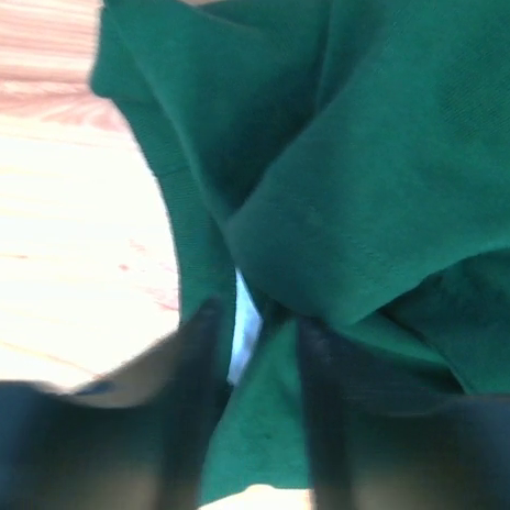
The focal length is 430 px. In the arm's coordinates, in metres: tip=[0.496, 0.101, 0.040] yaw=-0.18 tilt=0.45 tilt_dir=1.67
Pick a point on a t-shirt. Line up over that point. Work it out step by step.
T-shirt: pixel (383, 150)
Going straight down, the gripper lands at: (259, 298)
Offset right in the picture ≈ 0.034 m
Offset up in the picture ≈ 0.059 m
Picture right, in the arm's axes = (cos(yaw), sin(yaw)) = (cos(-0.18), sin(-0.18)) = (0.984, -0.179)
Picture up, in the arm's axes = (-sin(yaw), cos(yaw)) = (0.179, 0.984)
Move = offset right * picture right + offset up * picture up = 0.034 * (0.984, -0.179) + 0.059 * (0.179, 0.984) = (0.044, 0.052) m
New position = tip + move = (0.496, 0.101) + (0.044, 0.052) = (0.540, 0.153) m
Distance to move = sqrt(0.044^2 + 0.052^2) = 0.068 m
Lined up already (within 0.02 m)? 0.068 >= 0.02, so no
